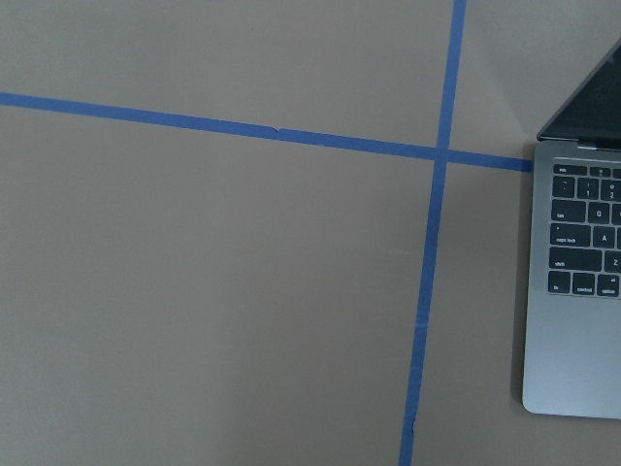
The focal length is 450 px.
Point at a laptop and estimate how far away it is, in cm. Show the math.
Location: (572, 356)
Edges: (571, 95), (571, 415)
Span in pixels = 415 − 95 = 320 px
Physical span ≈ 24.2 cm
Depth = focal length × physical span / span in pixels = 450 × 24.2 / 320 = 34.0 cm
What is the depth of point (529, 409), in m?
0.352
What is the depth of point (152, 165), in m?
0.362
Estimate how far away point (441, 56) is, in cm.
36.6
